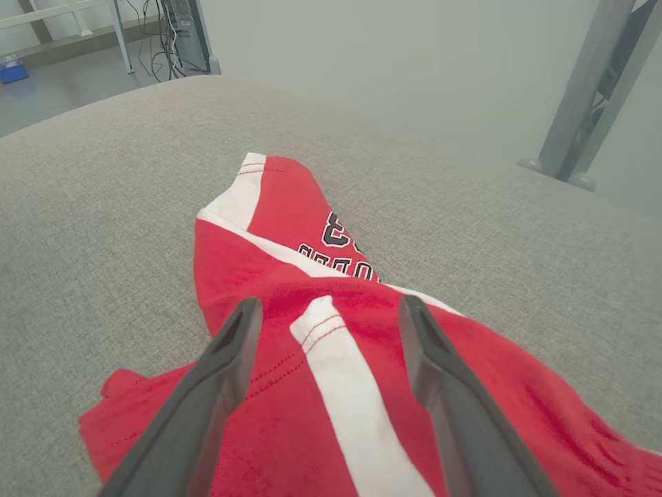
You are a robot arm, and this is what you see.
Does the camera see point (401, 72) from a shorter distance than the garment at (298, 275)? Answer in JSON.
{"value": false}
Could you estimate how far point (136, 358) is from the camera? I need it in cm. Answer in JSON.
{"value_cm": 16.4}
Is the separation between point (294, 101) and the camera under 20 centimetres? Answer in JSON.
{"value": false}
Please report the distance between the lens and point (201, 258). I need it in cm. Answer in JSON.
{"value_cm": 17.8}
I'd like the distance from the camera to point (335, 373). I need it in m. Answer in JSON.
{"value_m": 0.119}
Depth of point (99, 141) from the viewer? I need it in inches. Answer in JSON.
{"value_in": 13.7}
